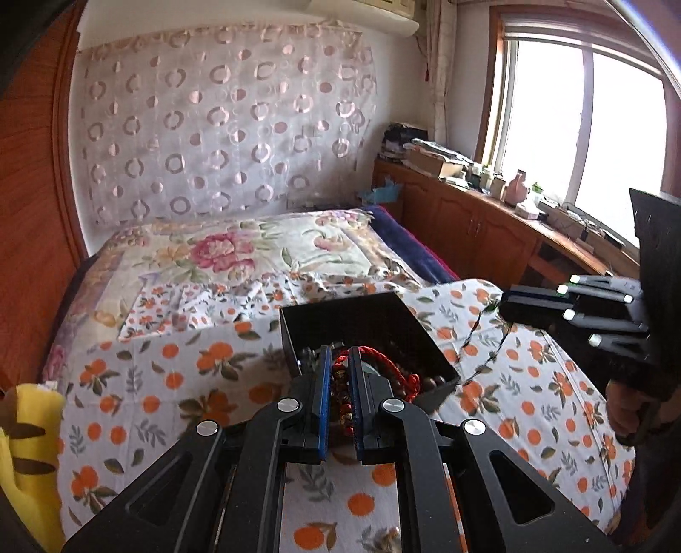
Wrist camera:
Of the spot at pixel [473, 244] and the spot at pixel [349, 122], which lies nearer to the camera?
the spot at pixel [473, 244]

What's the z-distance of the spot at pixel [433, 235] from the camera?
around 1.68 meters

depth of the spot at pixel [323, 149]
around 1.83 meters

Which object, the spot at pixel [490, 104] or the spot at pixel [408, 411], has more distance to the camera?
the spot at pixel [490, 104]

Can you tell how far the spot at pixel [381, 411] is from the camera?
around 0.08 meters

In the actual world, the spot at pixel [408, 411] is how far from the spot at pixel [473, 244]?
around 1.56 meters

